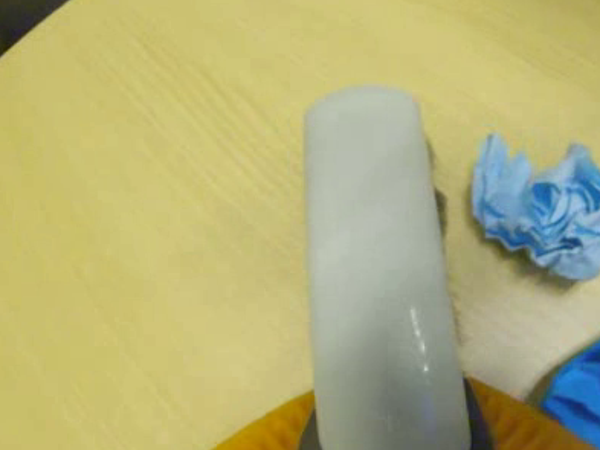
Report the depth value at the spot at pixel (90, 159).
221mm
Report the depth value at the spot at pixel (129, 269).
194mm
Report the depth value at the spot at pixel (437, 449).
102mm
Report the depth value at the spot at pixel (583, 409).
118mm
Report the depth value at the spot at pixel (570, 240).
136mm
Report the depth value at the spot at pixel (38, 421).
179mm
